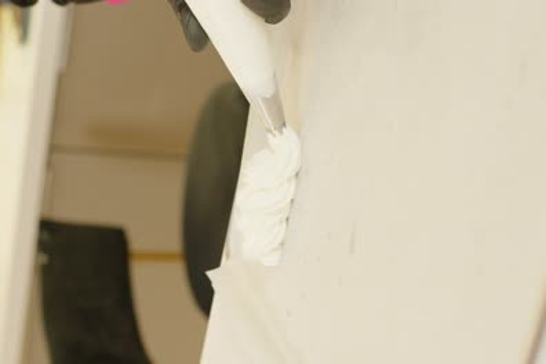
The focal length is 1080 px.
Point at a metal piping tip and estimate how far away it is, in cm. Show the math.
Position in the image: (272, 112)
Endpoints: (266, 98), (279, 133)
Apparent span = sqrt((279 - 266)**2 + (133 - 98)**2) = 37 px
Physical span ~ 3.0 cm
Depth = focal length * physical span / apparent span = 1080 * 3.0 / 37 = 87.6 cm
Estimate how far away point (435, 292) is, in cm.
69.2
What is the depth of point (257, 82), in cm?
85.4
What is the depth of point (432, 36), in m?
0.725
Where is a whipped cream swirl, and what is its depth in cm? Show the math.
Position in the image: (266, 199)
Endpoints: (253, 259), (286, 127)
Apparent span = sqrt((286 - 253)**2 + (259 - 127)**2) = 136 px
Physical span ~ 11.4 cm
Depth = focal length * physical span / apparent span = 1080 * 11.4 / 136 = 90.5 cm
